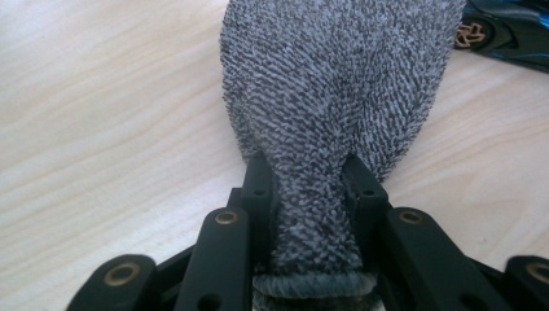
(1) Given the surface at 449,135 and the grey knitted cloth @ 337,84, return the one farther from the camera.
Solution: That's the surface at 449,135.
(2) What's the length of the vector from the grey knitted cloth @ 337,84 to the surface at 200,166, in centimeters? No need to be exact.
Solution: Roughly 9 centimeters in a straight line.
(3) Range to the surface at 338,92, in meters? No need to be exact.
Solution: 0.09 meters from the camera.
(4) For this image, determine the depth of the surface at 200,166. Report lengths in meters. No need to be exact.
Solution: That's 0.15 meters.
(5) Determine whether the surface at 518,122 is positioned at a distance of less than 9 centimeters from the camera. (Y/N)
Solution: N.
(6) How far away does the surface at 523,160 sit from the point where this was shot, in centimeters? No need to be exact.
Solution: Roughly 14 centimeters.
